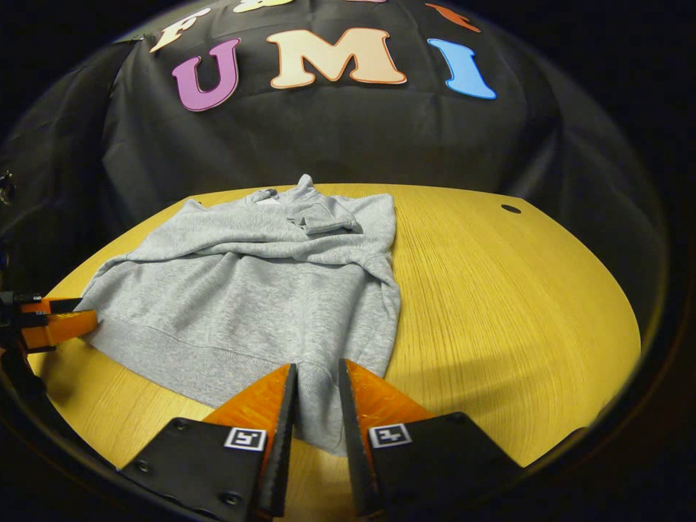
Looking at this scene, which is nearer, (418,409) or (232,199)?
(418,409)

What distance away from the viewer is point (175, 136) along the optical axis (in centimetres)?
49.9

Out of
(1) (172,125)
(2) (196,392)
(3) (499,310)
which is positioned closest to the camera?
(2) (196,392)

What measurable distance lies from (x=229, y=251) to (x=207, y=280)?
64 mm

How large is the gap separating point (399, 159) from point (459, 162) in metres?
0.18

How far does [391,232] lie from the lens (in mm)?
317

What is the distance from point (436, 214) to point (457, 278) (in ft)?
0.68

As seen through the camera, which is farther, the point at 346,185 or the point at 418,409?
the point at 346,185

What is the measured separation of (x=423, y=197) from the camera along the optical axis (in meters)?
0.51

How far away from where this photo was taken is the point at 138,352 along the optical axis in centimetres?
13.5

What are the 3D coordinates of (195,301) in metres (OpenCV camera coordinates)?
(-0.155, 0.048, 0.198)

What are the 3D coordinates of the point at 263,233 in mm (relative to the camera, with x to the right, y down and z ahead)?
(-109, -42, 287)

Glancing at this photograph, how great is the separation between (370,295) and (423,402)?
126mm

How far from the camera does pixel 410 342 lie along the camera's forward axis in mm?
177

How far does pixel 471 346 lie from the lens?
16.7 cm

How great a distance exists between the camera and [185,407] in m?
0.11

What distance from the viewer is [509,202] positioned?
0.52 metres

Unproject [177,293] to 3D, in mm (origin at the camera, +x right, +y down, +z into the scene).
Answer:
(-187, 41, 204)

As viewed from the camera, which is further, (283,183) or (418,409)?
(283,183)

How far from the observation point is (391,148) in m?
0.56

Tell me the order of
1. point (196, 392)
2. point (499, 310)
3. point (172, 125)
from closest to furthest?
point (196, 392), point (499, 310), point (172, 125)

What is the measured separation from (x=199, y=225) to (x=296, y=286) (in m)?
0.20

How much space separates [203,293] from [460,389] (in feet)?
0.86
